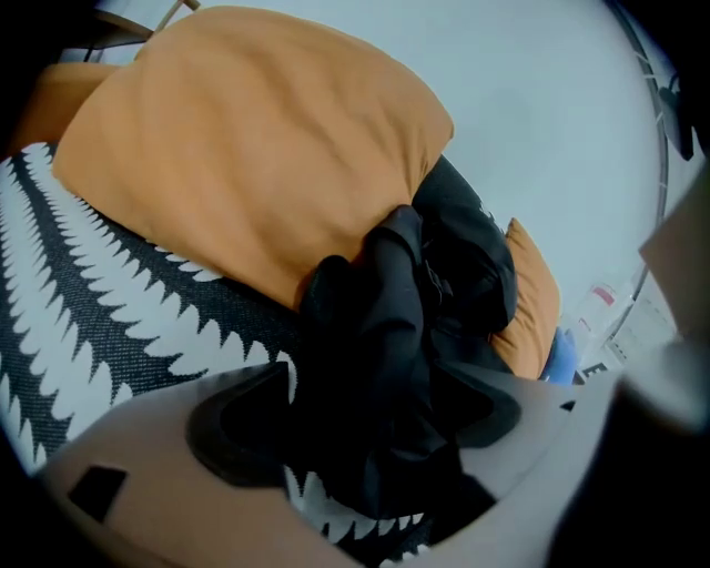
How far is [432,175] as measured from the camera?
26.5 cm

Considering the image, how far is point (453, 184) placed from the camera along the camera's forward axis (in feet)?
0.924

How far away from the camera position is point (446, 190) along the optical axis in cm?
27.5
